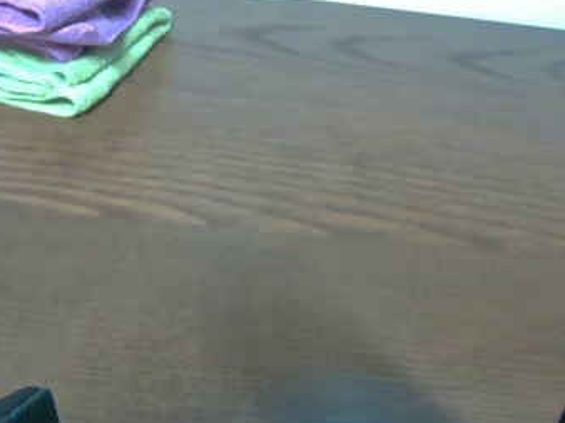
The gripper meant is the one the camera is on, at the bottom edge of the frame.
Q: Sideways distance, fingertips to the cloth at (0, 74)?
A: Estimate: 21.4 centimeters left.
Q: Still short of the cloth at (0, 74) after the jaws advance 21 centimeters straight ahead? Write 1 for yes and 0 for no.
A: 1
